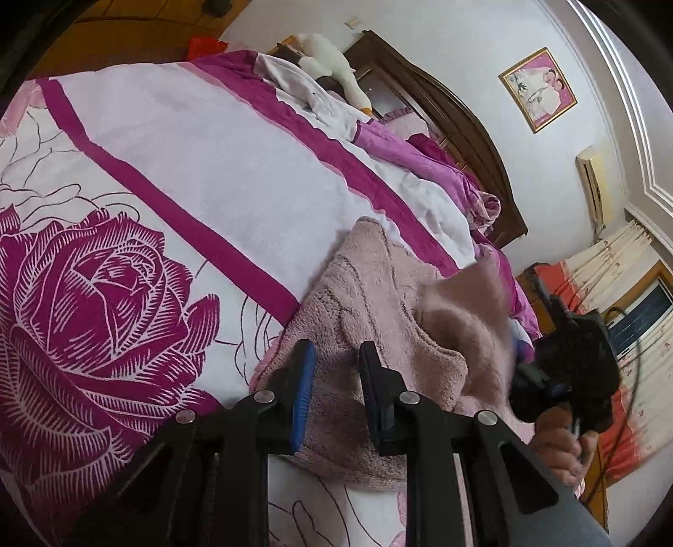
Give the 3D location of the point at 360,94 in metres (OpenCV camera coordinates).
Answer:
(0.141, -1.107, 1.237)

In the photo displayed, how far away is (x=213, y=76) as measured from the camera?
0.707 feet

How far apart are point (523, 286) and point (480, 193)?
2004mm

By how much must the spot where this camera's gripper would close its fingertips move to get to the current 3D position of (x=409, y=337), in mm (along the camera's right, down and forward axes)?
(44, -1, 18)

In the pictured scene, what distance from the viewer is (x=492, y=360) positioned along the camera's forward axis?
131 millimetres

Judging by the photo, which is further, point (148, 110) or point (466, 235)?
point (466, 235)

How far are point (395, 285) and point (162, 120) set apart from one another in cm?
19.5

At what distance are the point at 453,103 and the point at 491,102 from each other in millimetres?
337

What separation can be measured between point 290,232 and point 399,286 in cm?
8.6

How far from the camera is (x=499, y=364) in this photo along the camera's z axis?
0.422 ft

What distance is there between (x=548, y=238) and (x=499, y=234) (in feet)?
2.21

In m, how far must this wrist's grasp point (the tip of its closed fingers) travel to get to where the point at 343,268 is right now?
0.04

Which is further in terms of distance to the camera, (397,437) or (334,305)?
(334,305)

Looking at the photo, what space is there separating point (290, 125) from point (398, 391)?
12.27 inches

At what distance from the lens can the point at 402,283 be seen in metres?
0.18

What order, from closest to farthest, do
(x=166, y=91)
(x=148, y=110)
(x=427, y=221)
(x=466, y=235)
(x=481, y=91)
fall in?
(x=148, y=110), (x=166, y=91), (x=427, y=221), (x=466, y=235), (x=481, y=91)

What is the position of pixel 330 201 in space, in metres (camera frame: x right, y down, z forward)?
(-0.005, -0.068, 0.211)

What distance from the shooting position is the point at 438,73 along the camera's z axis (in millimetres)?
1255

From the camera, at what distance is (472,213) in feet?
2.27

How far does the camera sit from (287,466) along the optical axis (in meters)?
0.07

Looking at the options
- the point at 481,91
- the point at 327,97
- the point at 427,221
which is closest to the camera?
the point at 327,97

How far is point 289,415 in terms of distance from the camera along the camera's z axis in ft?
0.23

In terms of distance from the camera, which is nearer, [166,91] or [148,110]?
[148,110]

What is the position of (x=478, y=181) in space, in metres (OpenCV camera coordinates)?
(1.094, -0.769, 1.674)

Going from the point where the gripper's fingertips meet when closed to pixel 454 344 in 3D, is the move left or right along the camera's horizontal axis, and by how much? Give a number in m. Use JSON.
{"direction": "right", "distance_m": 0.074}

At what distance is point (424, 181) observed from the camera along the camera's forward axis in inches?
21.12

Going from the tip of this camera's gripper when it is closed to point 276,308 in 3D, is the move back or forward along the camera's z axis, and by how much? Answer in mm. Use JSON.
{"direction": "back", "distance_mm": 24}
